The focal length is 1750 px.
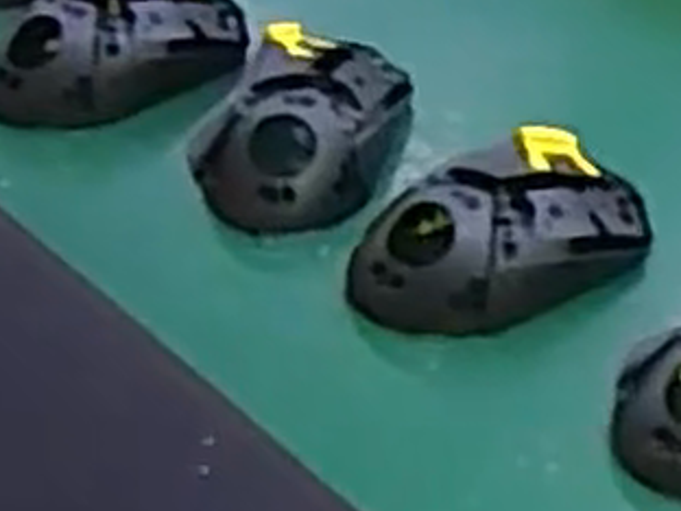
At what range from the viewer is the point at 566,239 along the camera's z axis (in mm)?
628

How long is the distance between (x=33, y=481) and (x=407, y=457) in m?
0.132

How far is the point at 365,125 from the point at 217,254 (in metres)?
0.079

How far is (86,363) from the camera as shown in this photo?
56.7 centimetres

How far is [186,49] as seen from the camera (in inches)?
27.97

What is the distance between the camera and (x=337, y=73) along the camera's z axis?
695mm

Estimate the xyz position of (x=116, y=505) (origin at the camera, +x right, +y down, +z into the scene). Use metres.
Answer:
(-0.068, 0.075, 0.533)

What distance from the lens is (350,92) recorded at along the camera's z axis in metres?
0.678

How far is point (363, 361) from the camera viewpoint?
619 millimetres

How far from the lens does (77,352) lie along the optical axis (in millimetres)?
571

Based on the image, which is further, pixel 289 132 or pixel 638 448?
pixel 289 132

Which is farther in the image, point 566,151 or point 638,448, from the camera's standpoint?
point 566,151

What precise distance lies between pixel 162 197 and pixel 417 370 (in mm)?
121

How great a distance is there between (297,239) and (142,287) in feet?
0.199

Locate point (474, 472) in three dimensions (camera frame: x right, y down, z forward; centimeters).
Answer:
(4.5, 7.3, 59.4)

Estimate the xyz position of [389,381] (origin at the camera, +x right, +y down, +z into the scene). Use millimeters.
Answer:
(17, 44, 615)

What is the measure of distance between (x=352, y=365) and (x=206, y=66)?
6.34 inches

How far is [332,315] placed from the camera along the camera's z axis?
2.063 feet

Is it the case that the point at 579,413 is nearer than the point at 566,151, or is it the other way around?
the point at 579,413

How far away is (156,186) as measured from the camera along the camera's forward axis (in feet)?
2.177

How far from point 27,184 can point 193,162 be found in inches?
2.51
